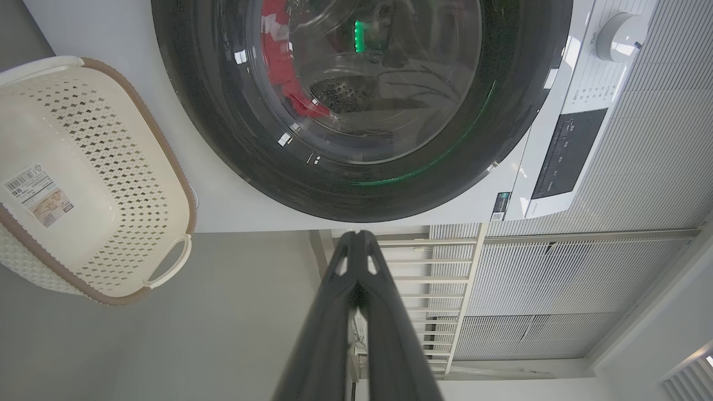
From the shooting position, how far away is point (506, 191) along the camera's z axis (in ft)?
1.494

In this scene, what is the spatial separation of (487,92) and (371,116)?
0.171m

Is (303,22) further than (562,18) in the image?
Yes

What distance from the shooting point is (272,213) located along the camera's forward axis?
0.509m

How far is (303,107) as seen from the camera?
449mm

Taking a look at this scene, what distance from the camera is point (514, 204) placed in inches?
18.65

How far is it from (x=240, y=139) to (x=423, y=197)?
0.917 ft

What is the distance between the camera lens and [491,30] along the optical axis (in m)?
0.306

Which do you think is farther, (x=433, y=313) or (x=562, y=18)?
(x=433, y=313)

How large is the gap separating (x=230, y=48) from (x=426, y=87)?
0.266 m

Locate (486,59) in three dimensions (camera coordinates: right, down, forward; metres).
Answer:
(0.158, -0.163, 0.325)

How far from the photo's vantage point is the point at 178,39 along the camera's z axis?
316mm

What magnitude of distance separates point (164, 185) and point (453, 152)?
46.6 cm

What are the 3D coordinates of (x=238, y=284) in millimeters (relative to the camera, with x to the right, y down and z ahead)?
(-367, 283, 836)

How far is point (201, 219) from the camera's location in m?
0.528

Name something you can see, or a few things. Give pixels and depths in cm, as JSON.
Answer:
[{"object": "washing machine door", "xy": [362, 100], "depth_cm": 43.4}]

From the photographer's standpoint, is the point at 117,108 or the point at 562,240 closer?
the point at 117,108

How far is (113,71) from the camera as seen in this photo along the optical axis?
0.333 meters
